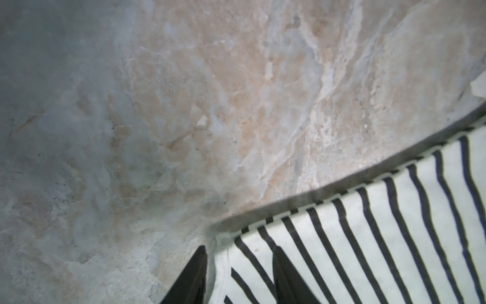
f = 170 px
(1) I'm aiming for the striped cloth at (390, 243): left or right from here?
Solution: right
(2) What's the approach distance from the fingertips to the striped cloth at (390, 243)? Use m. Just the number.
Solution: 0.025
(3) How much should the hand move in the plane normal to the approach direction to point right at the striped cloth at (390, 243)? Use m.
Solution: right by 0.115, down by 0.028
